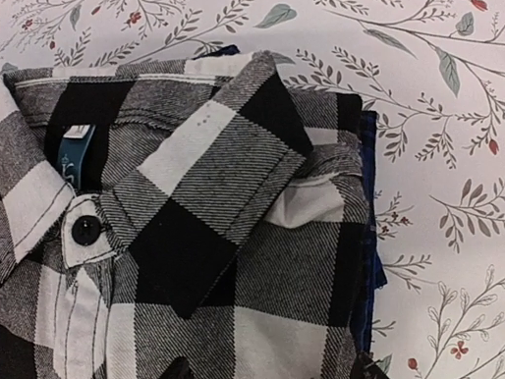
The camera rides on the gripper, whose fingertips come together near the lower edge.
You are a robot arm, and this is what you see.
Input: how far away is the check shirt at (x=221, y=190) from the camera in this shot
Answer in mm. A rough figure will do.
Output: approximately 114 mm
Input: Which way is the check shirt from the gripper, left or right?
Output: left
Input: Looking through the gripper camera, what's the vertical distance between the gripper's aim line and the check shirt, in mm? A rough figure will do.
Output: up by 41 mm
